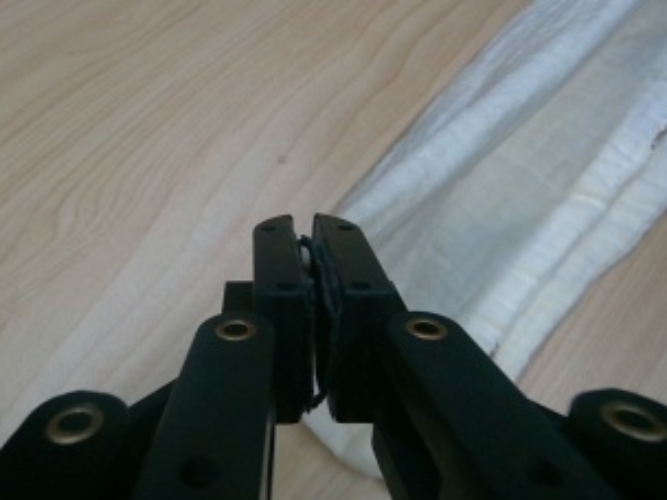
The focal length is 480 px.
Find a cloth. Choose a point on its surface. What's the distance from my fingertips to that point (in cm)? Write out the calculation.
Where the fingertips would meet: at (313, 290), depth ≈ 11.2 cm
Cloth: at (551, 165), depth ≈ 19.7 cm
Ahead = object depth - fingertip depth = 19.7 - 11.2 = 8.5 cm
Right of the fingertips ≈ 10.8 cm
Down from the fingertips ≈ -4.7 cm
Total distance = sqrt(ahead^2 + right^2 + down^2) = sqrt(8.5^2 + 10.8^2 + (-4.7)^2) = 14.5 cm
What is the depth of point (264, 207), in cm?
19.0
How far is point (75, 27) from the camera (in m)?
0.240
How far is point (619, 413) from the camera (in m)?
0.060
